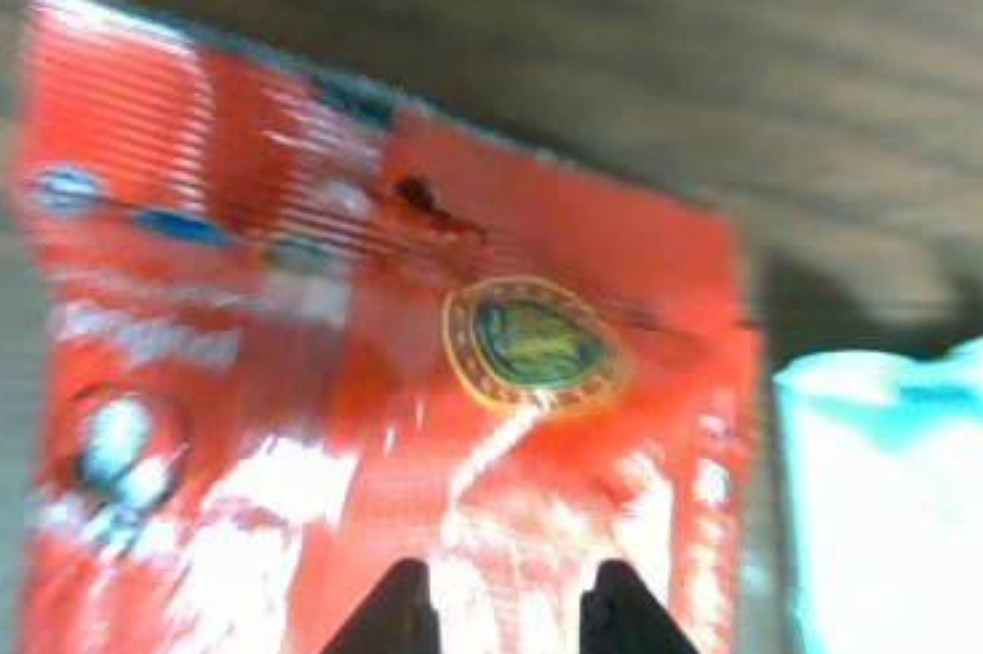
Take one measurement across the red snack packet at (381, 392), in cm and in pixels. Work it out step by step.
Real size: about 11.5 cm
Edges: (45, 382), (747, 404)
Size in the image = sqrt((747 - 45)^2 + (404 - 382)^2) = 702 px
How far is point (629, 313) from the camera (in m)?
0.144
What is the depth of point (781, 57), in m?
0.155
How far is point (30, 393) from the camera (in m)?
0.146
